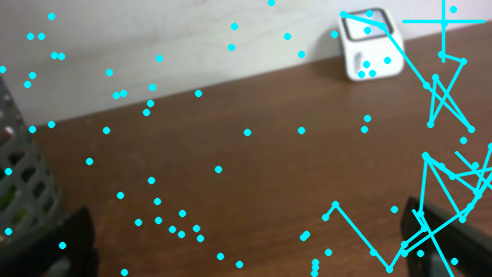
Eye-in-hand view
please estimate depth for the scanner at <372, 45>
46.8 centimeters.
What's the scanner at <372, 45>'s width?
9.3 centimeters.
